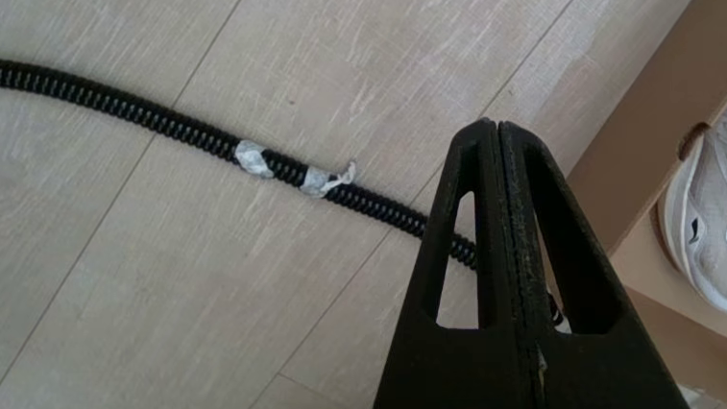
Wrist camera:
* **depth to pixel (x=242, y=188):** 53.8 centimeters.
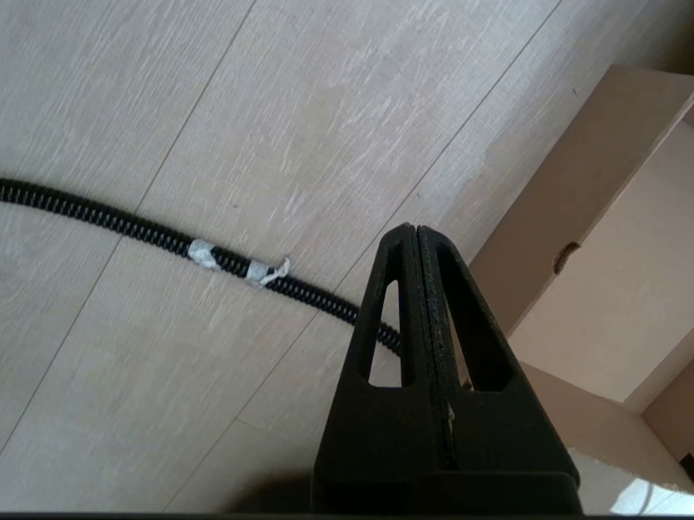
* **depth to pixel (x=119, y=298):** 50.9 centimeters.
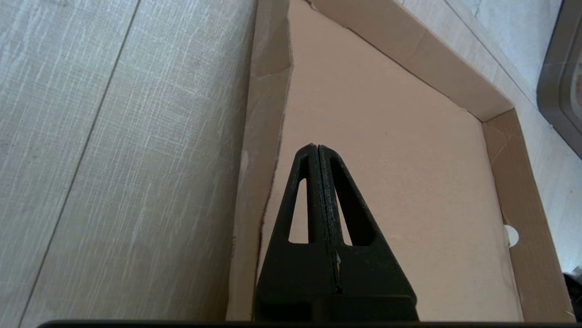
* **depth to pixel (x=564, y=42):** 44.0 centimeters.
